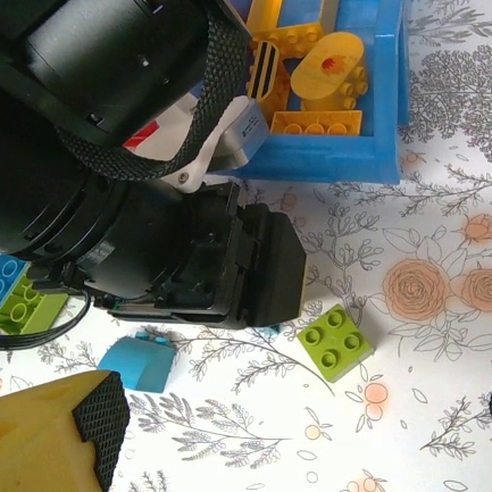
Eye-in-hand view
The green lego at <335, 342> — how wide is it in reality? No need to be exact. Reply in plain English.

About 0.03 m across.

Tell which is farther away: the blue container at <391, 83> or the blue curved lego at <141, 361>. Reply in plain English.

That's the blue curved lego.

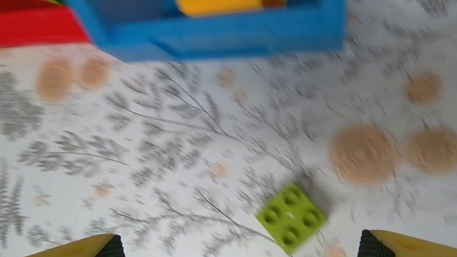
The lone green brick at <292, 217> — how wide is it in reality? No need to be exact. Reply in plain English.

About 0.03 m across.

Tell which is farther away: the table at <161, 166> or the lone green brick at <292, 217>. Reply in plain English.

That's the table.

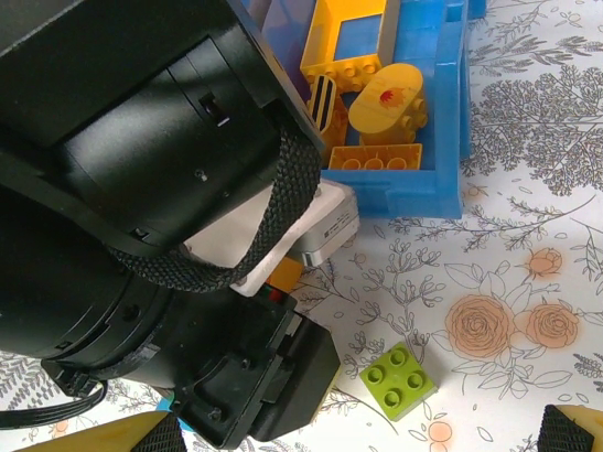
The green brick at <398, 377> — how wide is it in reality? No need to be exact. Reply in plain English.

About 0.03 m across.

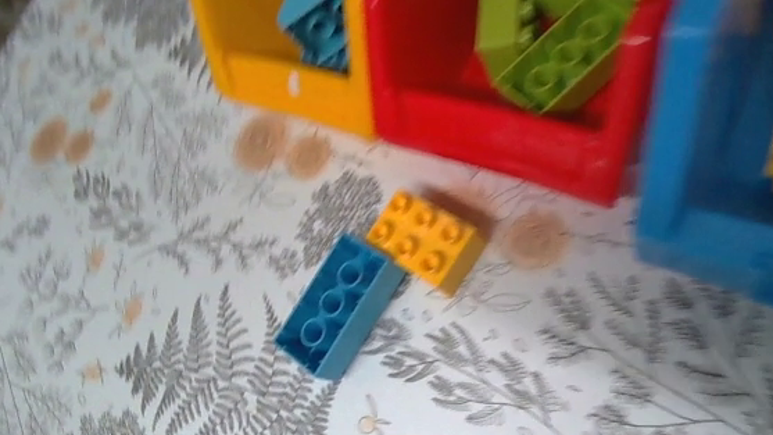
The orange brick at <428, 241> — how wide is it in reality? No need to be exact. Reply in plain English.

About 0.03 m across.

